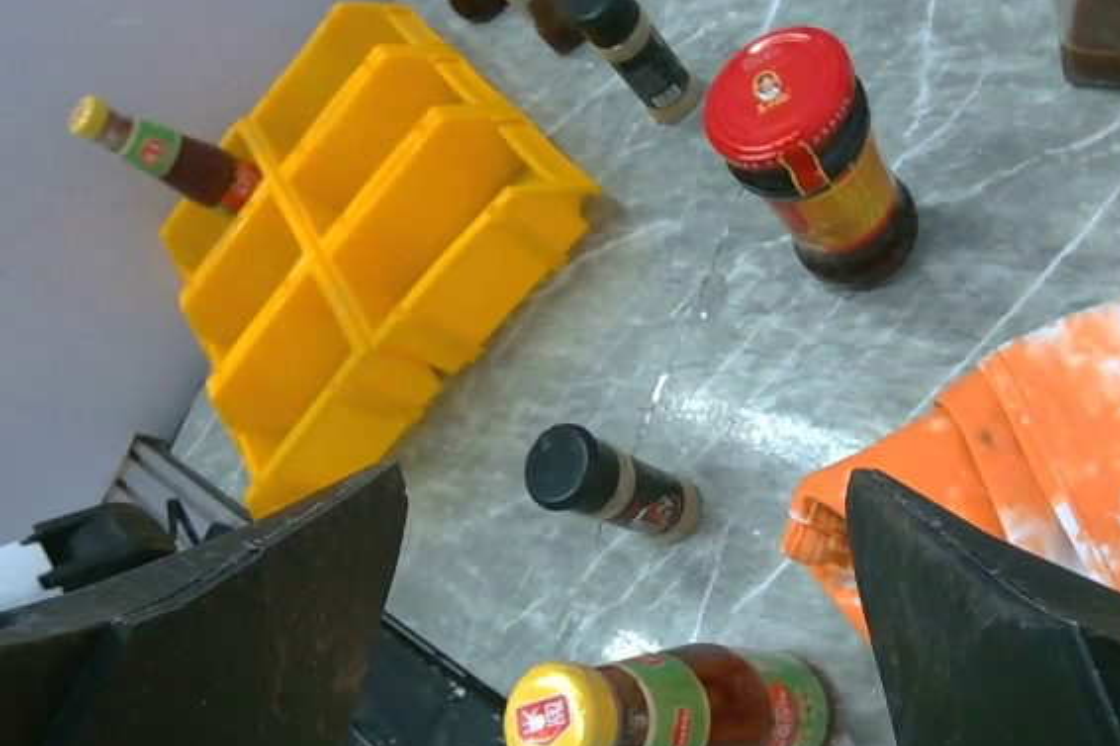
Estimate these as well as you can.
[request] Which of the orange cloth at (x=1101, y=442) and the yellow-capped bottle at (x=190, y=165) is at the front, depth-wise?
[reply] The orange cloth is nearer.
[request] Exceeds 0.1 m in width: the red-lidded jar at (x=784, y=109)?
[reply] No.
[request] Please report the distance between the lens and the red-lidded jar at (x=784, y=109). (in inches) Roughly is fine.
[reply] Close to 12 in.
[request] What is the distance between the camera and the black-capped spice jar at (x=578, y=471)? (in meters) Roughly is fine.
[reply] Estimated at 0.35 m.
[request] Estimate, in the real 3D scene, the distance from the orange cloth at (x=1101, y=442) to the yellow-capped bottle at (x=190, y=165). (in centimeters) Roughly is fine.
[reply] Somewhere around 68 cm.
